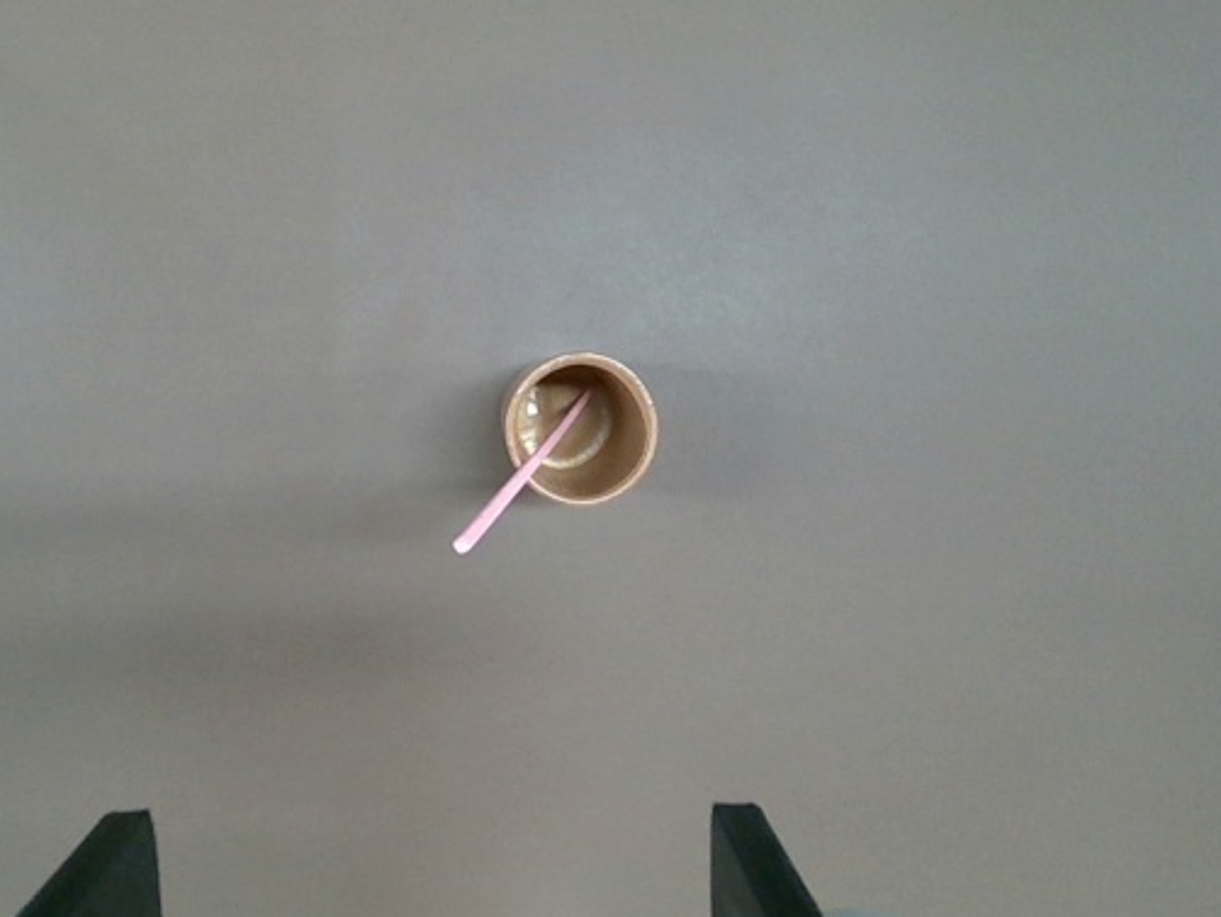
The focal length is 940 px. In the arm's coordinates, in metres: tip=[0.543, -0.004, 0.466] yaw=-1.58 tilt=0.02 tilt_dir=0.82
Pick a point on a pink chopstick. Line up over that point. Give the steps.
Pink chopstick: at (521, 477)
Spot straight below the gripper: (484, 498)
Offset right in the picture: about 0.022 m
Offset up in the picture: about 0.027 m
Picture right, in the arm's axes = (cos(yaw), sin(yaw)) = (cos(-1.58), sin(-1.58)) = (-0.009, -1.000)
Picture up, in the arm's axes = (-sin(yaw), cos(yaw)) = (1.000, -0.009)
Move = offset right * picture right + offset up * picture up = 0.022 * (-0.009, -1.000) + 0.027 * (1.000, -0.009) = (0.027, -0.022) m
Goal = tip + move = (0.543, -0.004) + (0.027, -0.022) = (0.570, -0.026) m
Length of the move = sqrt(0.027^2 + (-0.022)^2) = 0.035 m
Lined up to begin with (within 0.02 m)? 0.035 >= 0.02, so no
